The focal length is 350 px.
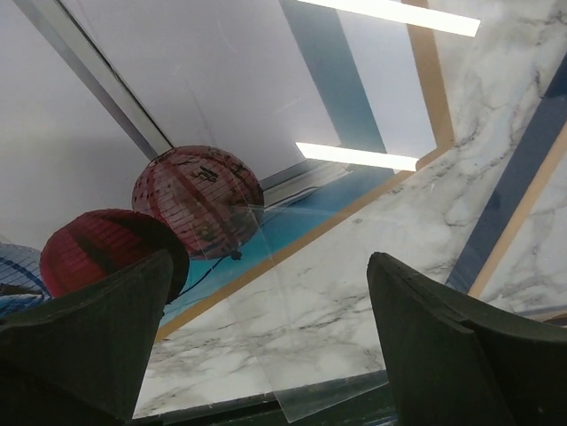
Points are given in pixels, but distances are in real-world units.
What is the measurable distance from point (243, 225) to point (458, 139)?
13.0 cm

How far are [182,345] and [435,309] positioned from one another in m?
0.162

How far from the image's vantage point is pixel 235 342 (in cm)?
21.8

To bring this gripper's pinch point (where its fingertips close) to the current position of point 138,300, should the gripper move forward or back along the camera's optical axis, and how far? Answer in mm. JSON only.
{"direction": "back", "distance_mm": 35}

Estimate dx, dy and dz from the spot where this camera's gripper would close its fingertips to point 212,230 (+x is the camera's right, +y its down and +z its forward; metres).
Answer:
(-0.029, -0.013, 0.016)

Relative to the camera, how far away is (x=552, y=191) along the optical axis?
25.0cm

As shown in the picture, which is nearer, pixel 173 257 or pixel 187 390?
pixel 173 257

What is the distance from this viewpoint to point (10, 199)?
130mm

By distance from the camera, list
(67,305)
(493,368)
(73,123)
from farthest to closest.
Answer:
1. (73,123)
2. (67,305)
3. (493,368)

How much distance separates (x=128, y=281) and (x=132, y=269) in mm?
12

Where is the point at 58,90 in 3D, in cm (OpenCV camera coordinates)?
(-7.8, -4.4, 11.8)

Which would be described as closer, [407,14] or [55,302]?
[55,302]

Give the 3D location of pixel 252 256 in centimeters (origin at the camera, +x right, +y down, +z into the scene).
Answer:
(-1.7, 2.1, 18.2)

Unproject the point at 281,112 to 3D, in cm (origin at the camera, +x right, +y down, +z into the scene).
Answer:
(-0.2, -4.5, 14.8)

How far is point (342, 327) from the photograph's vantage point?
0.247 metres

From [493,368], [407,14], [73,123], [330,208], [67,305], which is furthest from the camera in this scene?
[330,208]

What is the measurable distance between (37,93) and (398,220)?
18.5cm

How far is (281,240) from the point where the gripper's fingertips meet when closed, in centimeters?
3.4

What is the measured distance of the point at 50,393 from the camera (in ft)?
0.232

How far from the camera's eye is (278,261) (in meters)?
0.191

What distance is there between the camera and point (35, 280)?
150mm

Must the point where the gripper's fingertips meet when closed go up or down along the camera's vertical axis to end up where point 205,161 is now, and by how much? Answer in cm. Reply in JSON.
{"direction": "up", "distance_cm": 4.3}

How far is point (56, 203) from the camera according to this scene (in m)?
0.136

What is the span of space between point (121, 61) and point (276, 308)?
0.507 feet

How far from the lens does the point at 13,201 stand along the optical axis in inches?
5.16

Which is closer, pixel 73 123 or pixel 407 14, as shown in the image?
pixel 73 123

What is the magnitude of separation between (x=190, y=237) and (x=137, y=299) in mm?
53
